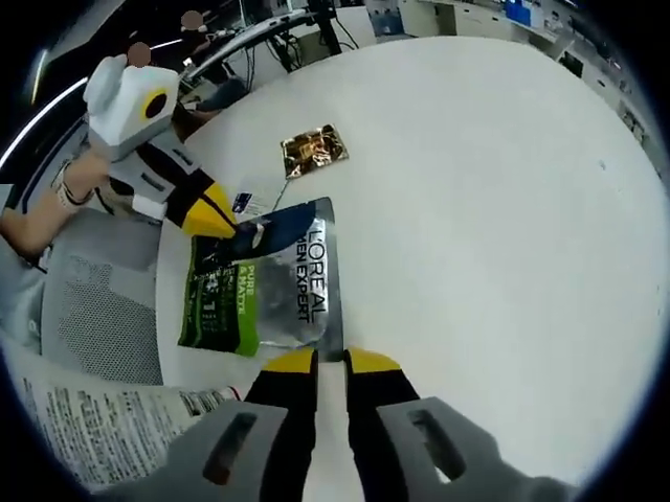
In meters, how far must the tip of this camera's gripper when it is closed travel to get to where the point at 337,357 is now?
0.013

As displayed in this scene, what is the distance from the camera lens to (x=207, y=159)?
10.92 inches

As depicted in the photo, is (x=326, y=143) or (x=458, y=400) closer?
(x=458, y=400)

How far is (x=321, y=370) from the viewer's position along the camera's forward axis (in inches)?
4.90

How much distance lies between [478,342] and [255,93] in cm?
50.3

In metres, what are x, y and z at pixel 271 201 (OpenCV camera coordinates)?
(-0.056, -0.046, 0.193)

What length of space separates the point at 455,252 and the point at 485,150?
0.112 m

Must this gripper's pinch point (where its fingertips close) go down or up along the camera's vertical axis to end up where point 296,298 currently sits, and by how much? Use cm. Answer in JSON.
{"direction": "up", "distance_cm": 2.3}

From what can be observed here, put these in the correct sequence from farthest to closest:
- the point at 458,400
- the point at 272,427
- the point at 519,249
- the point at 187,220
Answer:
the point at 187,220 > the point at 519,249 > the point at 458,400 > the point at 272,427

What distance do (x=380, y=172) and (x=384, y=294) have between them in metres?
0.100

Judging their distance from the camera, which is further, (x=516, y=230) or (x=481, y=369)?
(x=516, y=230)

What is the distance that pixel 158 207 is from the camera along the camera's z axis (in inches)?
5.01

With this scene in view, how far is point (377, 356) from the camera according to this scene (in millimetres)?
97

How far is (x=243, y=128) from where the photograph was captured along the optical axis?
0.923 feet

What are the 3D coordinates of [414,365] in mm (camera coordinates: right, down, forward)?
(48, 67, 111)

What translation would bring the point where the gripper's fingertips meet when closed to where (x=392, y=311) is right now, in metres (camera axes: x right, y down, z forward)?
(0.025, -0.019, 0.000)

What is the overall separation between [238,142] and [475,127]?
0.979ft

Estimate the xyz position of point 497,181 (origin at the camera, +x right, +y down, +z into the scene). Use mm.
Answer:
(135, -57, 137)

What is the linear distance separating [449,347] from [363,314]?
58mm

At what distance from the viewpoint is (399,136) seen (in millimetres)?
182

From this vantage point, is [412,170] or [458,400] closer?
[458,400]

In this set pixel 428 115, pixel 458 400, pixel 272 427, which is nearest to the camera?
pixel 272 427

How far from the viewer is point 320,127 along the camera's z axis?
0.722 ft

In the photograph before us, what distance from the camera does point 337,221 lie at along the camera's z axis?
0.164 metres

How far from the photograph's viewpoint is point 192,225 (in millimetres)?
149

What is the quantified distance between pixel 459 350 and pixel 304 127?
0.263 metres

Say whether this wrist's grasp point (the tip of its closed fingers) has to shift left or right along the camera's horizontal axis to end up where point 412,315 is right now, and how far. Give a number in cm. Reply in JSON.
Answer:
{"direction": "right", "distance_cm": 3.7}
